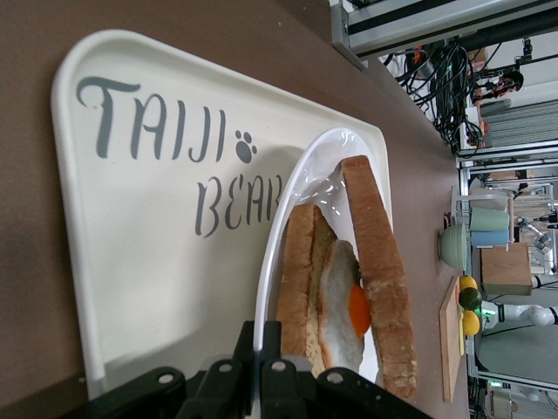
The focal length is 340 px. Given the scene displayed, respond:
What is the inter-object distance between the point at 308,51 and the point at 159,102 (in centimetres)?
18.0

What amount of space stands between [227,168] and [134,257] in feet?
0.246

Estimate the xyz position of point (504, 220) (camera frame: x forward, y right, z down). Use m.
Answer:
(1.068, 0.710, 0.022)

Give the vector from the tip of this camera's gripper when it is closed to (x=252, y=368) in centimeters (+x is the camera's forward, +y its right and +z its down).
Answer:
(-3.4, -0.1, -0.2)

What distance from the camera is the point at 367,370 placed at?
0.231 metres

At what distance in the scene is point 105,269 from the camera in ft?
0.433

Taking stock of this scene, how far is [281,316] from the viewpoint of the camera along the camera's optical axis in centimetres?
17.3

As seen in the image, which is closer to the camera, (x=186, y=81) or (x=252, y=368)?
(x=252, y=368)

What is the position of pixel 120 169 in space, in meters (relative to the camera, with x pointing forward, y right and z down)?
(0.140, -0.067, -0.018)

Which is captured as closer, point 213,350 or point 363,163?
point 213,350

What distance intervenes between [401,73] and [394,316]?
0.548m

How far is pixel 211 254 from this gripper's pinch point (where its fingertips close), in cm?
5.1

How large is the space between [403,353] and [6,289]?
0.510 feet

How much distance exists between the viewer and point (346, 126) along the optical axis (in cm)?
34.5

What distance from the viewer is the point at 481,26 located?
0.316 meters

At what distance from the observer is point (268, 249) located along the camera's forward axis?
15.7cm

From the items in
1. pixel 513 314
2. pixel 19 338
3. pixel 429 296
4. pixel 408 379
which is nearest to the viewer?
pixel 19 338

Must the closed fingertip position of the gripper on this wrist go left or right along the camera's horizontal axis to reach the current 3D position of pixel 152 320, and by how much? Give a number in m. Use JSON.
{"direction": "left", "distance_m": 0.047}

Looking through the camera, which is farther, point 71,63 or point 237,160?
point 237,160

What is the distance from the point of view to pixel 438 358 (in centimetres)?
78.4

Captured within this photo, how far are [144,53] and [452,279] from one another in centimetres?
111.7

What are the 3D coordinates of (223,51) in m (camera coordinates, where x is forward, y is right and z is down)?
(0.200, -0.035, -0.096)

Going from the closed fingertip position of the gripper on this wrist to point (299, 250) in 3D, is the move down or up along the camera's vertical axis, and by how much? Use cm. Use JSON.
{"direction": "up", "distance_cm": 4.1}

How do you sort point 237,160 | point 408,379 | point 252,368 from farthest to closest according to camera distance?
point 237,160
point 408,379
point 252,368

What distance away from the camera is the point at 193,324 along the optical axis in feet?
0.548

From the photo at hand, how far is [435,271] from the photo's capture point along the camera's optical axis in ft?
2.621
